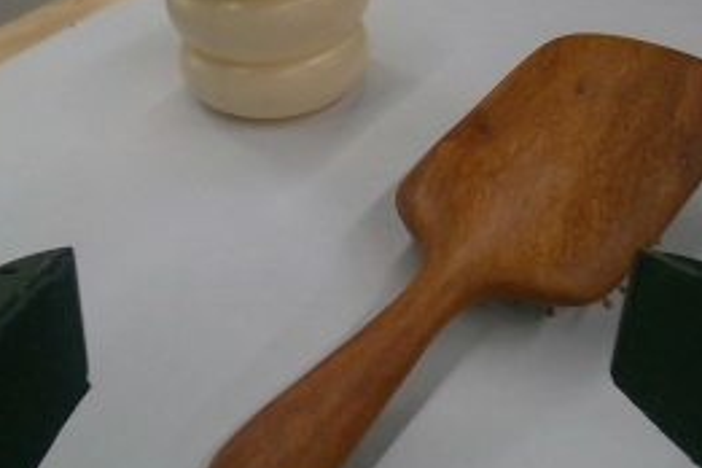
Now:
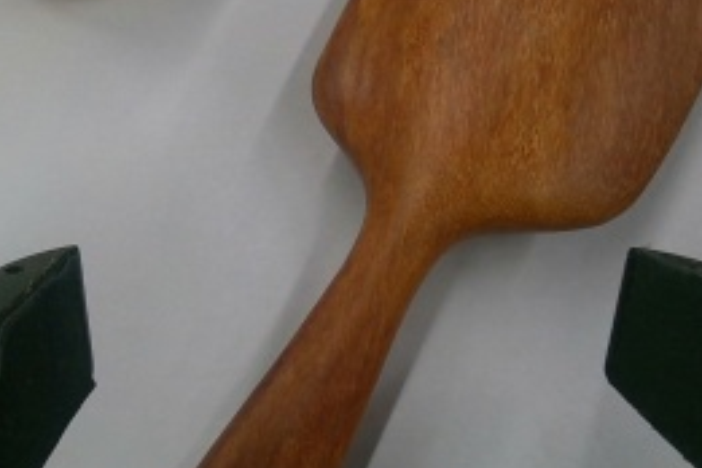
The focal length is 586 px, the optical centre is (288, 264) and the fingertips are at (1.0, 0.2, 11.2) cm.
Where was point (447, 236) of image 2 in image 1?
[473, 289]
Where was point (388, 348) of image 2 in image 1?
[419, 355]
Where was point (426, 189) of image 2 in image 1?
[463, 255]
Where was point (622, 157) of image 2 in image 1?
[600, 260]
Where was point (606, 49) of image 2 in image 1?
[596, 194]
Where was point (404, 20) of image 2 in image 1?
[466, 159]
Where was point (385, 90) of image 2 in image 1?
[446, 195]
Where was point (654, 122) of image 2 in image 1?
[625, 243]
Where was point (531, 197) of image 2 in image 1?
[534, 272]
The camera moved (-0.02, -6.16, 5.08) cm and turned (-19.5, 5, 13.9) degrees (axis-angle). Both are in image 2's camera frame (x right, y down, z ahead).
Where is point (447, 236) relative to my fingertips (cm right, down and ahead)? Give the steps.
Match in image 1: (473, 289)
Lens distortion: small
With the camera's turn undone = (473, 289) rotated by (19.5, -5, -13.9) degrees = (403, 46)
Shift in y = 46 - 236 = -190 px
Pixels from centre = 46 - 264 = -218 px
Depth = (focal length · move down - pixels from centre · move ahead) / shift = (586 · (-6.16) - (-218) · 5.08) / (-190) = (-3609.76 - (-1107.44)) / (-190) = -2502.32 / (-190) = 13.2 cm
Right of the camera = (x - centre x) · depth / focal length = (447 - 288) · 13.2 / 586 = 3.6 cm
Down from the camera = (y - centre y) · depth / focal length = (236 - 264) · 13.2 / 586 = -0.6 cm
Offset = (right, down, depth) - fingertips = (3.6, -0.6, 13.2) - (1.0, 0.2, 11.2) = (2.6, -0.8, 2.0) cm
Between the fingers? no
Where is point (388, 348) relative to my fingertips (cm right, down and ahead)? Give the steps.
Match in image 1: (419, 355)
Lens distortion: small
With the camera's turn undone = (419, 355) rotated by (19.5, -5, -13.9) degrees = (361, 127)
Shift in y = 127 - 348 = -221 px
Pixels from centre = 127 - 264 = -137 px
Depth = (focal length · move down - pixels from centre · move ahead) / shift = (586 · (-6.16) - (-137) · 5.08) / (-221) = (-3609.76 - (-695.96)) / (-221) = -2913.8 / (-221) = 13.2 cm
Right of the camera = (x - centre x) · depth / focal length = (388 - 288) · 13.2 / 586 = 2.3 cm
Down from the camera = (y - centre y) · depth / focal length = (348 - 264) · 13.2 / 586 = 1.9 cm
Offset = (right, down, depth) - fingertips = (2.3, 1.9, 13.2) - (1.0, 0.2, 11.2) = (1.3, 1.7, 2.0) cm
Between the fingers? no
